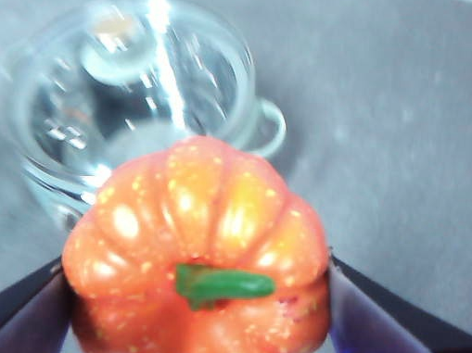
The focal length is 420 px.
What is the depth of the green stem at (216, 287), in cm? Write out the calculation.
True size ~ 2.6 cm
Endpoints: (175, 287), (275, 287)
Apparent size = 275 - 175 = 100 px
Distance from the camera = focal length * true size / apparent size = 420 * 2.6 / 100 = 10.9 cm
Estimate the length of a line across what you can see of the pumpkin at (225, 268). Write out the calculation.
True size ~ 7.6 cm
Endpoints: (63, 268), (326, 268)
Apparent size = 326 - 63 = 263 px
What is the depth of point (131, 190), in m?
0.118
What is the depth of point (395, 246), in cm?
43.0
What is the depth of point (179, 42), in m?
0.464
